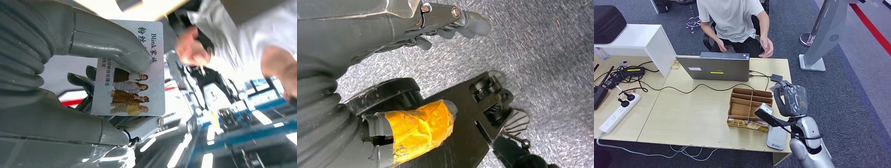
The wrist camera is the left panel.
1. How far is the point at 124,17 from where the picture was taken?
~50.4 cm
2. How far are the point at 137,18 and the point at 124,17 from each other?
~5.1 cm
3. I'm checking: the point at 137,18 further than 20 cm from the camera?
yes
